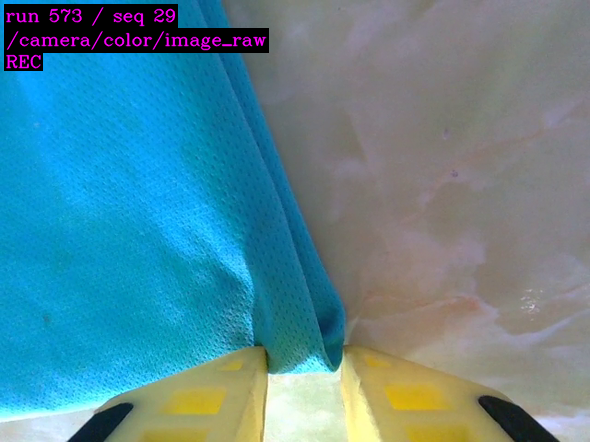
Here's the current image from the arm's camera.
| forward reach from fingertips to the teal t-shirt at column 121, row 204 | 0.6in |
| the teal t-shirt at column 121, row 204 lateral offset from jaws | left by 1.9in |
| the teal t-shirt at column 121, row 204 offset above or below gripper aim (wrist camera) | up by 1.5in |
